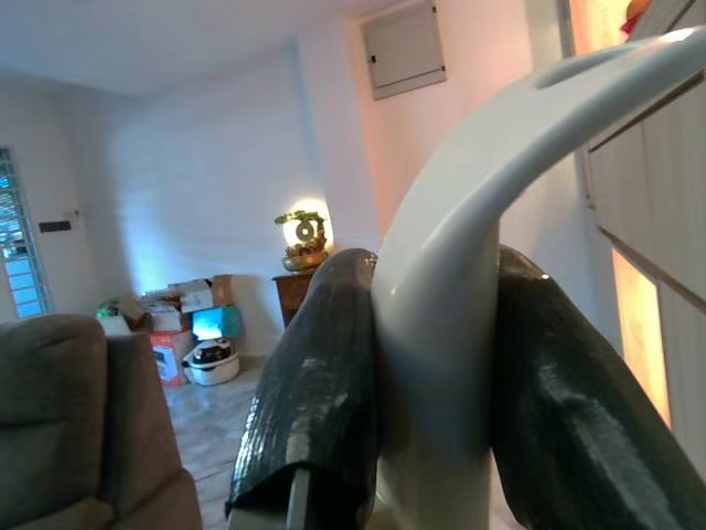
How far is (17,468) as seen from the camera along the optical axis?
871 mm

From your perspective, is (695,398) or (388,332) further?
(695,398)

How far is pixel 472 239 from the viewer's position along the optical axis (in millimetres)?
59

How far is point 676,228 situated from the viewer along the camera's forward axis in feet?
2.87

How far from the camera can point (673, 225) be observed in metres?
0.89

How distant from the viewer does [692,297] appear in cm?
83.3

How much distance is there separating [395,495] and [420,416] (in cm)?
2.0

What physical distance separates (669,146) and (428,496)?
3.396 ft

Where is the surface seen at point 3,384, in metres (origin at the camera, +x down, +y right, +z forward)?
(0.253, -0.713, 0.907)

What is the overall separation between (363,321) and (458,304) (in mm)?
14

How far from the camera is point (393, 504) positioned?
8.0 centimetres

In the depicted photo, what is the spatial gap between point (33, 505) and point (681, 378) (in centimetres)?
131.0

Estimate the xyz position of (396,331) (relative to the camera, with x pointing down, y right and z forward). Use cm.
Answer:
(1.0, 0.6, 6.4)

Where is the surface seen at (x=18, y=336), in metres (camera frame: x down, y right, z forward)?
(0.158, -0.702, 0.931)

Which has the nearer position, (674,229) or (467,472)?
(467,472)

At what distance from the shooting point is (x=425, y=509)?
78 mm

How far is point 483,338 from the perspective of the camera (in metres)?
0.06

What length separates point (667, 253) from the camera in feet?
3.04

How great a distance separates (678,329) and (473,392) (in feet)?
3.48

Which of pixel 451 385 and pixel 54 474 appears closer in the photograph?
pixel 451 385

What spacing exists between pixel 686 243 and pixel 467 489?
979mm
